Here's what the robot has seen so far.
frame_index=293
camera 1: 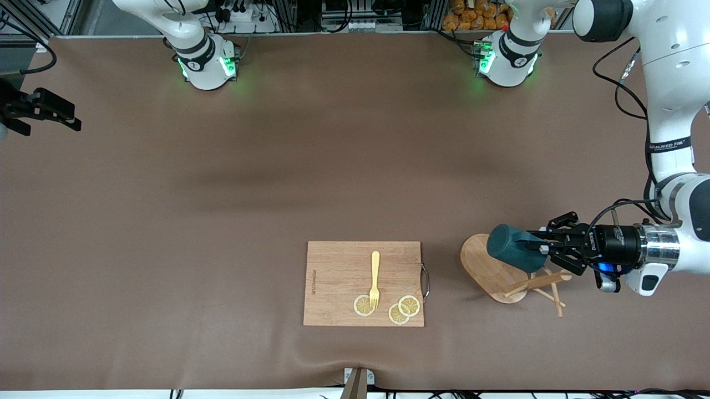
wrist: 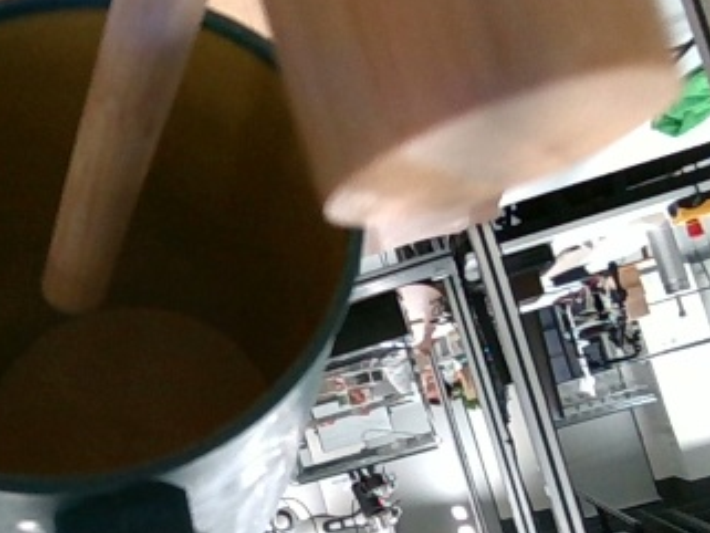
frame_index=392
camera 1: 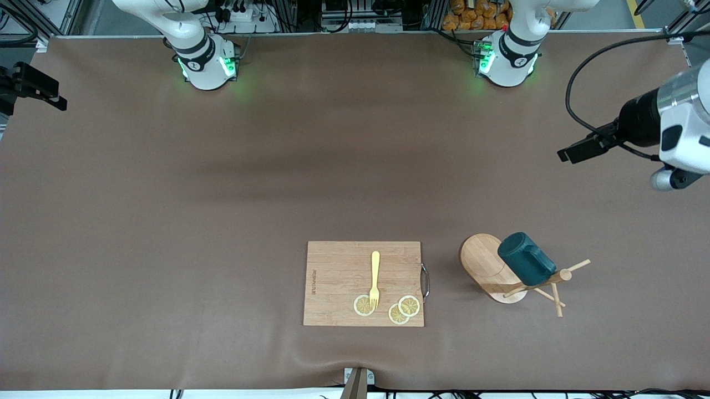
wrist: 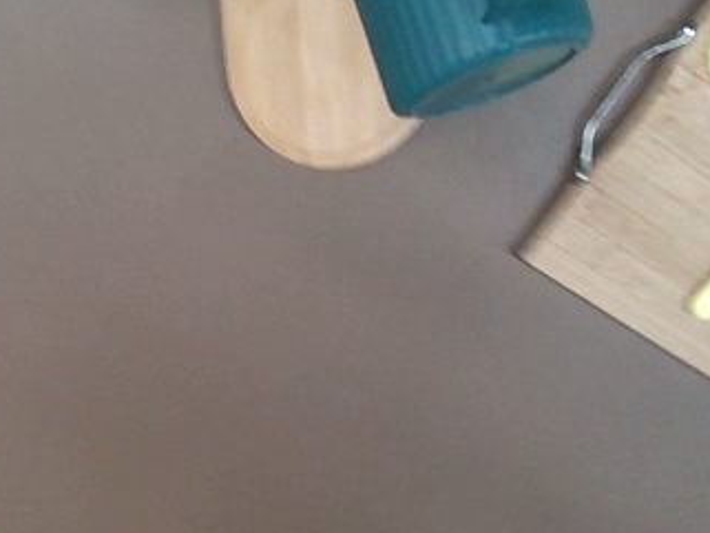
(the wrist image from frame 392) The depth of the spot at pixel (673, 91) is 60.6 cm.
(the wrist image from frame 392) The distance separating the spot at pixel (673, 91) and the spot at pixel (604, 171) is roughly 6.3 cm.
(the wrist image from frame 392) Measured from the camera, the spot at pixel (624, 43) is 60.9 cm away.
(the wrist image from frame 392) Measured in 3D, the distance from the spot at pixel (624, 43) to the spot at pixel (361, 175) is 18.7 cm.
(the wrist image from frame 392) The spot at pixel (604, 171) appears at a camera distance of 61.5 cm.
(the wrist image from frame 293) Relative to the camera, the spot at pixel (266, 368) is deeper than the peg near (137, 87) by 8.3 cm.
